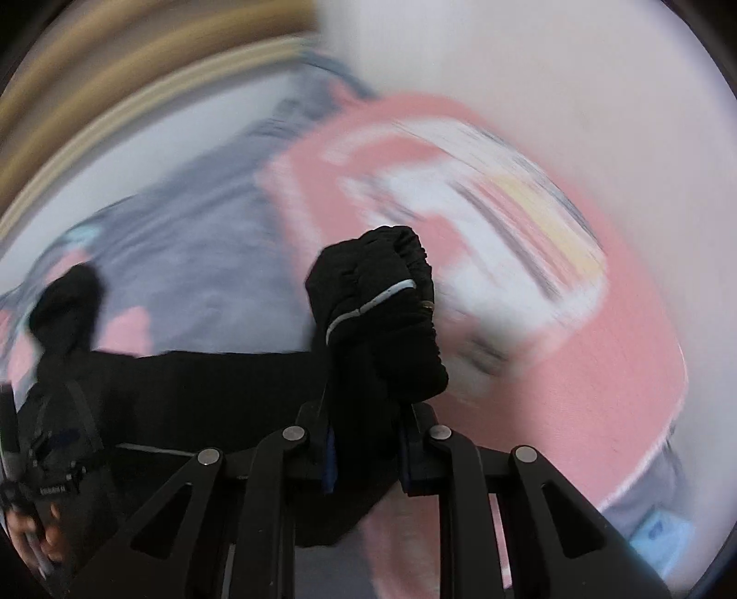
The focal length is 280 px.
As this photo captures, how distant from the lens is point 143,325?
1.139ft

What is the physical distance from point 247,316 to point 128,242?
1.198ft

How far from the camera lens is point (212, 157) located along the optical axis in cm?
50.9

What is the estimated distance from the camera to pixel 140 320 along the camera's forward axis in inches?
13.85

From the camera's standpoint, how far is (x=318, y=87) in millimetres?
527

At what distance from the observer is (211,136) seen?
53.2 cm

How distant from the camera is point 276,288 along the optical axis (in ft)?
1.248

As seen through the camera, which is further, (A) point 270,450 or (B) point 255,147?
(B) point 255,147

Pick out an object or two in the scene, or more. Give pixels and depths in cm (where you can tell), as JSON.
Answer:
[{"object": "pink pillow", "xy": [576, 367]}, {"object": "bed", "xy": [194, 239], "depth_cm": 42.2}]

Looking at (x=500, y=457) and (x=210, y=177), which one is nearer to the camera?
(x=500, y=457)

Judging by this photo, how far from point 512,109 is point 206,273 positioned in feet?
1.915

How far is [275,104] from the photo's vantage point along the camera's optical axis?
57.9 centimetres

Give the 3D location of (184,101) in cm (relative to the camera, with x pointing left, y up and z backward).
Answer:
(46.8, 52.2, -46.5)

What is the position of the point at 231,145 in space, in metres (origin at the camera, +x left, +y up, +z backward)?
(0.312, 0.369, -0.524)

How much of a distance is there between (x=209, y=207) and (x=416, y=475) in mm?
552

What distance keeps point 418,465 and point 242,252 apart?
419 millimetres

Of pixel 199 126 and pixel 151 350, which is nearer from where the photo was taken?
pixel 151 350

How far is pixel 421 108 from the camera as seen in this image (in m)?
0.368
